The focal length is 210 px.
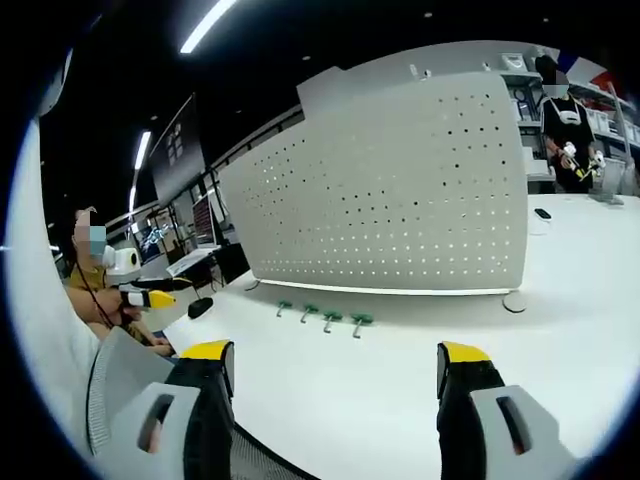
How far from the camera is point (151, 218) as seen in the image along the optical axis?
12.588 ft

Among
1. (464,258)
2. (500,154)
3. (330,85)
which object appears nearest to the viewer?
(500,154)

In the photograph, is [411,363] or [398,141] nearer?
[411,363]

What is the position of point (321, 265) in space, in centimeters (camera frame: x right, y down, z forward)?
(-2.5, 4.4, 48.3)

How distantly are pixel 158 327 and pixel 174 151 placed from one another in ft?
8.432

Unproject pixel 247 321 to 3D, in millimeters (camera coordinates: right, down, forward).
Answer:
(-202, 179, 452)

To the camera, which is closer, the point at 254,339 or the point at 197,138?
the point at 254,339

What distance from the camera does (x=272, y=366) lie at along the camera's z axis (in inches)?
11.93

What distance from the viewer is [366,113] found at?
0.293m

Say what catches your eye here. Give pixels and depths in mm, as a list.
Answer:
- pegboard [400,190]: 324 mm
- table [400,400]: 195 mm

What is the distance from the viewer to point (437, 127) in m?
0.250

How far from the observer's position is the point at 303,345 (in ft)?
1.113

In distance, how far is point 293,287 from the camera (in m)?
0.564

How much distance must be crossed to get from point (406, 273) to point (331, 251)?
6.41 inches

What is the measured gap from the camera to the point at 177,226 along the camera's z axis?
3.241 meters

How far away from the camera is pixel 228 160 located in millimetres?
4445

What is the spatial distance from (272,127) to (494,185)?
432.3 cm

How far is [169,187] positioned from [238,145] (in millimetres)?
4198
